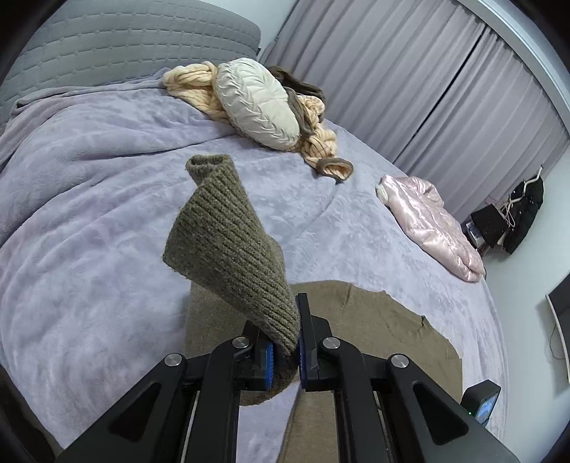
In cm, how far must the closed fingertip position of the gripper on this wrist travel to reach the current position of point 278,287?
5.1

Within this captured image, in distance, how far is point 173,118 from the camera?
1.538 ft

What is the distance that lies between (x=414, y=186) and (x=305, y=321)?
1194 mm

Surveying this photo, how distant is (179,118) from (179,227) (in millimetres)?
598

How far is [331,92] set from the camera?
145.1 centimetres

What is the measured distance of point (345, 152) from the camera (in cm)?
94.7

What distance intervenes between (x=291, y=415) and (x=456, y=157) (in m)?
1.979

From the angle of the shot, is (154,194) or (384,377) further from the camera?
(154,194)

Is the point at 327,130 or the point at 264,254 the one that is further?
the point at 327,130

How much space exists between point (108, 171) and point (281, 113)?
1.610 feet

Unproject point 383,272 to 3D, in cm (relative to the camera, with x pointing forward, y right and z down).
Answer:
(46.7, 22.4, 7.1)

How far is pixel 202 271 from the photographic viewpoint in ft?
0.236

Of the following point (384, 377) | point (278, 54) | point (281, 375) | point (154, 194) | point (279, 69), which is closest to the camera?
point (384, 377)

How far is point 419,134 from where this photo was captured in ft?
4.426

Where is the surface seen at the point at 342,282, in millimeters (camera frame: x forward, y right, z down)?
(370, 98, 70)

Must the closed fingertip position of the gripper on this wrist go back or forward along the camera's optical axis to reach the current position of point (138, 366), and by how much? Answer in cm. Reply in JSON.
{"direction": "forward", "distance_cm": 3.6}

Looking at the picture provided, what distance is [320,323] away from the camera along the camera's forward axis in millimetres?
92

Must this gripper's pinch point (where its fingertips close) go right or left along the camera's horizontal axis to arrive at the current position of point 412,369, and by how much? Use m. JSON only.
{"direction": "right", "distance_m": 0.044}

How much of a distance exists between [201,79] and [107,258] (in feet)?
1.909

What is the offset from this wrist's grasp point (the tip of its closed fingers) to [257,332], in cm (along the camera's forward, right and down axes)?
(-4.5, -1.2, 0.3)

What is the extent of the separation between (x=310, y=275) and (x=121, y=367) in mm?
313

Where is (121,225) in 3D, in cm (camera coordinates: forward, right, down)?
(25.9, -24.6, -2.4)

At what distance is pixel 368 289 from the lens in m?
0.415

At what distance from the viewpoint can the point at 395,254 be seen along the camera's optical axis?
54.0 cm

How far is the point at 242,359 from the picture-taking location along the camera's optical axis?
7.1cm

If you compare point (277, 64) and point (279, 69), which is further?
point (277, 64)

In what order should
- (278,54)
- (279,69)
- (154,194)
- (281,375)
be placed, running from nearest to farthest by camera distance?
(281,375)
(154,194)
(279,69)
(278,54)
